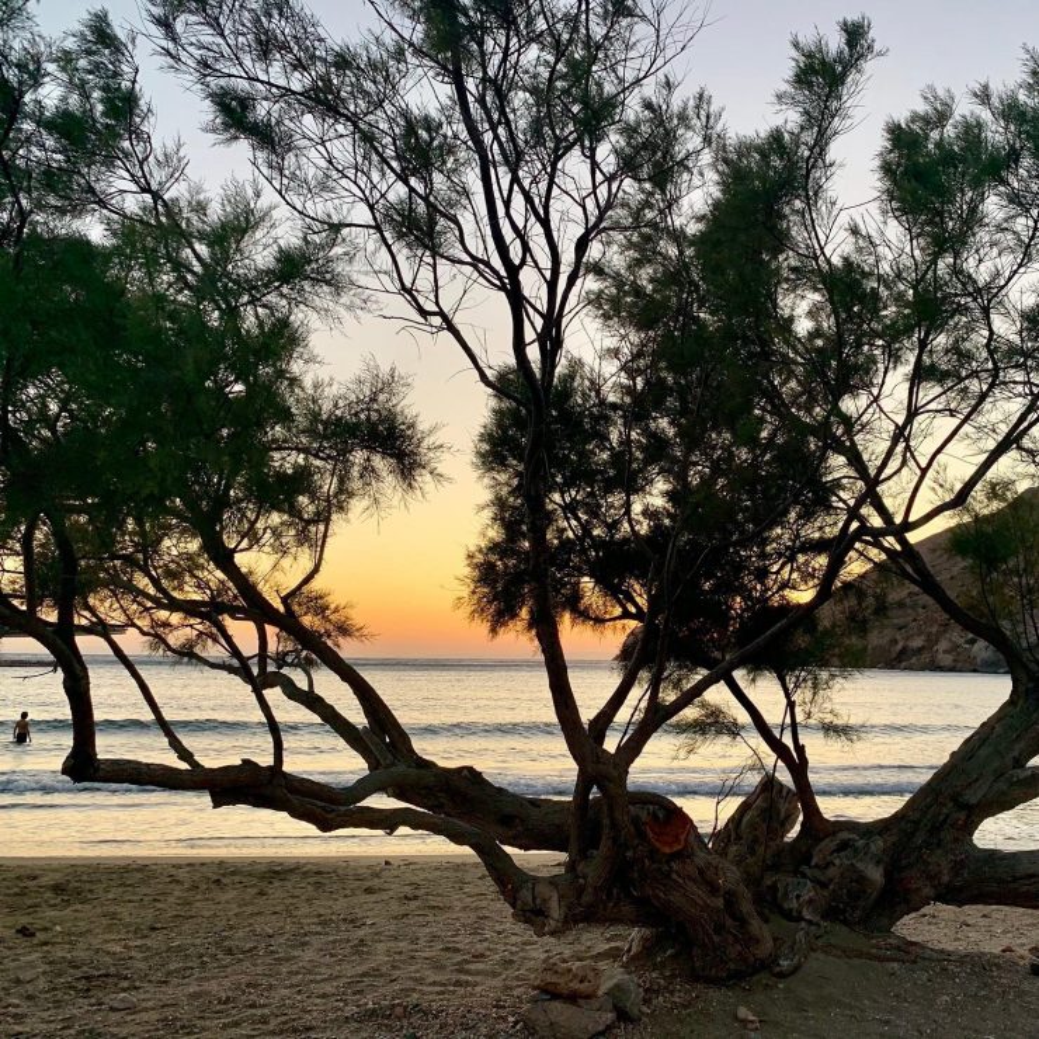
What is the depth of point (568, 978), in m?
5.949
